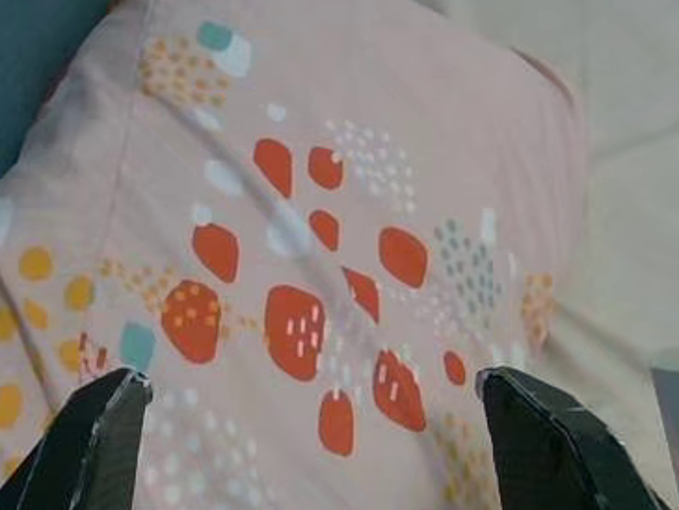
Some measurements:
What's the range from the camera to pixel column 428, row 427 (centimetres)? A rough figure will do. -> About 37 cm
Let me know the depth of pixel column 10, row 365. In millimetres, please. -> About 285 mm
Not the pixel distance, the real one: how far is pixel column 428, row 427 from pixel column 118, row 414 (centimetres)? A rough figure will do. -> About 29 cm
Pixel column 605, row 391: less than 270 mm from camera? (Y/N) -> N
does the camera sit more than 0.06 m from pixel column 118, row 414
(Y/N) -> Y
